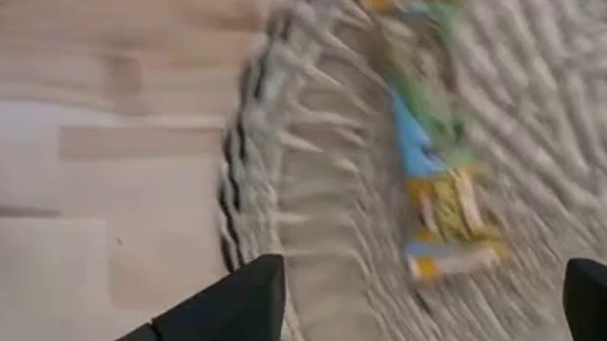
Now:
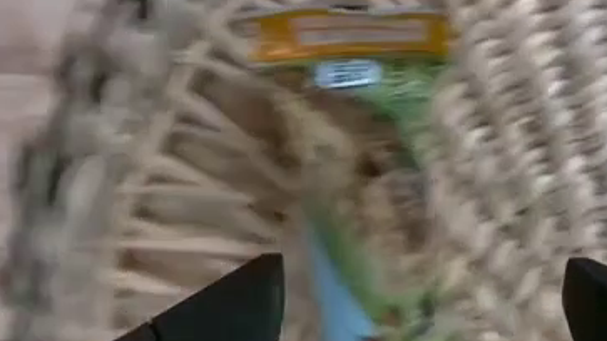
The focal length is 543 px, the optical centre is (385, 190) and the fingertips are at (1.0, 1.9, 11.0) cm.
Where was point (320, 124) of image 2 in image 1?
[395, 24]
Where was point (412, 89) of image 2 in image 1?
[442, 9]
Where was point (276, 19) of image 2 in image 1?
out of view
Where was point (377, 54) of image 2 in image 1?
out of view
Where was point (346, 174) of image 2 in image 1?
[411, 48]
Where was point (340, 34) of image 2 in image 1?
out of view
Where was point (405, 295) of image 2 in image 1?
[446, 116]
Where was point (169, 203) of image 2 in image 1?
[317, 94]
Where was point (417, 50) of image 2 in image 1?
out of view
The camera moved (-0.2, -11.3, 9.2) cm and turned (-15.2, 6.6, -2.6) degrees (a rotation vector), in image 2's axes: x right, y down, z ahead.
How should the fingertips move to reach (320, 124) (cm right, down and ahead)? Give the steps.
Match in image 1: (395, 24)
Lens distortion: small
Corrected for the turn = (395, 24) rotated by (15.2, -6.6, 2.6) degrees = (341, -154)
Disparity in y = -154 - 124 = -278 px
Pixels from centre = -154 - 190 = -344 px
Depth = (focal length * move down - pixels from centre * move ahead) / disparity = (543 * (-11.3) - (-344) * 9.2) / (-278) = (-6135.9 - (-3164.8)) / (-278) = -2971.1 / (-278) = 10.7 cm
Right of the camera = (x - centre x) * depth / focal length = (320 - 385) * 10.7 / 543 = -1.3 cm
Down from the camera = (y - centre y) * depth / focal length = (124 - 190) * 10.7 / 543 = -1.3 cm
From the fingertips = (right, down, depth) - fingertips = (-1.3, -1.3, 10.7) - (1.0, 1.9, 11.0) = (-2.3, -3.2, -0.3) cm
Between the fingers? no
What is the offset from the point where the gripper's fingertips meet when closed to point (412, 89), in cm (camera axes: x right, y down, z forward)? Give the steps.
Match in image 1: (442, 9)
Lens distortion: small
Corrected for the turn = (442, 9) rotated by (15.2, -6.6, 2.6) degrees = (395, -167)
Disparity in y = -167 - 89 = -256 px
Pixels from centre = -167 - 190 = -357 px
Depth = (focal length * move down - pixels from centre * move ahead) / disparity = (543 * (-11.3) - (-357) * 9.2) / (-256) = (-6135.9 - (-3284.4)) / (-256) = -2851.5 / (-256) = 11.1 cm
Right of the camera = (x - centre x) * depth / focal length = (412 - 385) * 11.1 / 543 = 0.6 cm
Down from the camera = (y - centre y) * depth / focal length = (89 - 190) * 11.1 / 543 = -2.1 cm
From the fingertips = (right, down, depth) - fingertips = (0.6, -2.1, 11.1) - (1.0, 1.9, 11.0) = (-0.4, -4.0, 0.1) cm
Between the fingers? no
